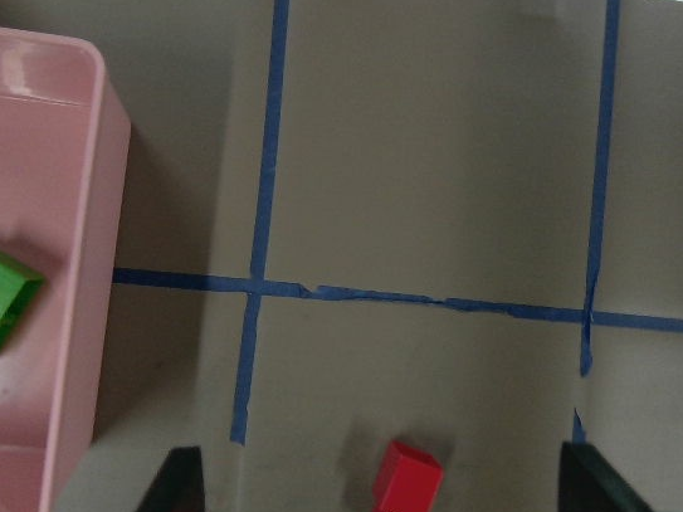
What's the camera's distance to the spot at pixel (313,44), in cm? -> About 39.3 cm.
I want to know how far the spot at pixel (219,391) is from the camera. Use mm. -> Its depth is about 387 mm.
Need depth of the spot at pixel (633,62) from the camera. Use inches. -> About 16.6 in.
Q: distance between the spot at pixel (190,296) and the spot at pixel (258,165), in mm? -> Straight line: 98 mm.
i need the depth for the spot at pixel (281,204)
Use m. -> About 0.391 m from the camera.
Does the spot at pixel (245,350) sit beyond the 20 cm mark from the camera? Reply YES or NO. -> YES
